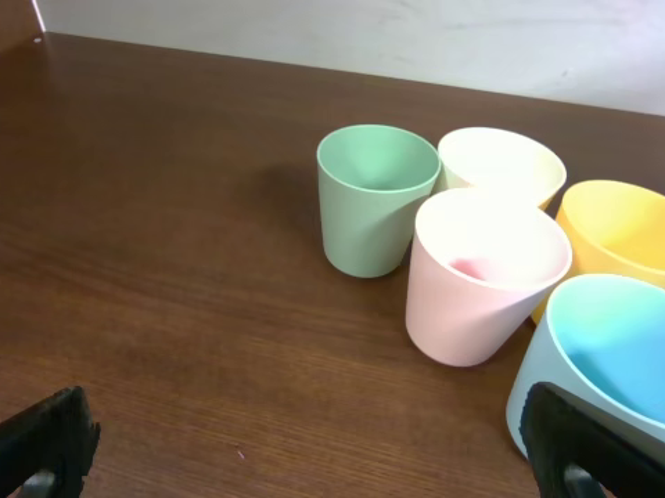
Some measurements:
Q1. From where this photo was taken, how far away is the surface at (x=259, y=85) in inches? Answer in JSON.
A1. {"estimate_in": 21.1}

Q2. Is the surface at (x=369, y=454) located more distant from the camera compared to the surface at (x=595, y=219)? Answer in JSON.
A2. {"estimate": false}

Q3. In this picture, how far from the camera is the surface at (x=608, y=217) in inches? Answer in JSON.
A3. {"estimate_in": 10.9}

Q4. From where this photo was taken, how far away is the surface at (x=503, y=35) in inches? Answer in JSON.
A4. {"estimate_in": 20.6}

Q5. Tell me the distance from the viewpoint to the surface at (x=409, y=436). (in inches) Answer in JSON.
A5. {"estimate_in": 9.4}

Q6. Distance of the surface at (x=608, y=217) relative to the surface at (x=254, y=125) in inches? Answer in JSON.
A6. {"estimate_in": 13.0}

